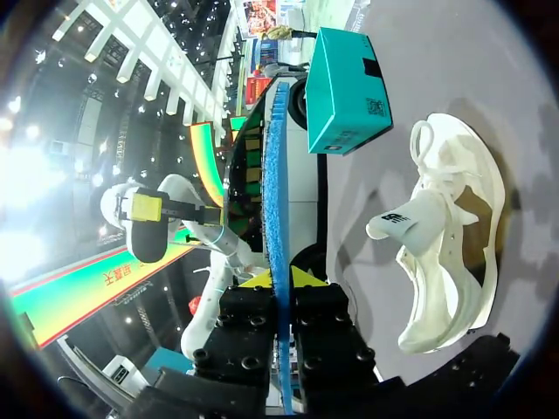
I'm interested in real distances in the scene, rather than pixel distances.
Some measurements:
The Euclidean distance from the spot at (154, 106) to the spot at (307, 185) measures 5.78 metres.
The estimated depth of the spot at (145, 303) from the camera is 3.98 metres.
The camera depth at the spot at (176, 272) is 5.49 metres.
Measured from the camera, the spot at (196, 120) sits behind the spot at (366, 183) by 5.84 metres.
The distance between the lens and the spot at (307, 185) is 2.64 metres.
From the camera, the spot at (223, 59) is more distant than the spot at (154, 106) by 1.48 metres.
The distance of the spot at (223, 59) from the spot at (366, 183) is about 8.59 metres.
